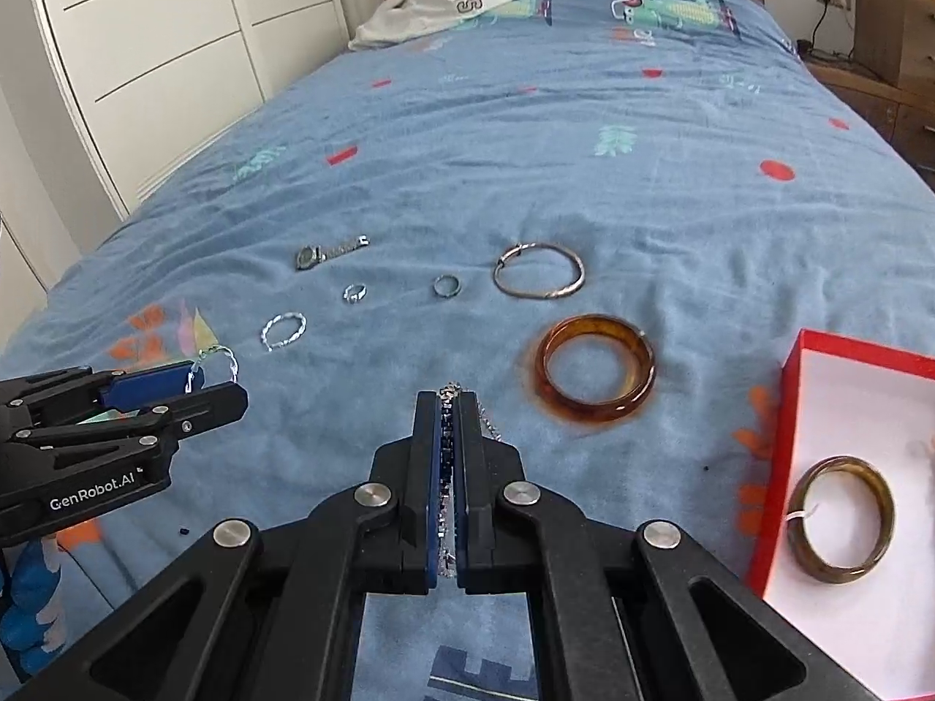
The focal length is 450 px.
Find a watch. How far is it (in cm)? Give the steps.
Position in the image: (324, 253)
Edge pixels: (295, 263), (365, 234)
Size in the image = sqrt((365 - 295)^2 + (263 - 234)^2) = 76 px
Physical size ≈ 7.3 cm
Distance = focal length * physical size / size in the image = 450 * 7.3 / 76 = 43.2 cm
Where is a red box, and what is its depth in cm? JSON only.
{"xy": [794, 426], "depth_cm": 17.0}
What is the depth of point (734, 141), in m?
0.460
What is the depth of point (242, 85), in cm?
136.4
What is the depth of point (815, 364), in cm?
20.5
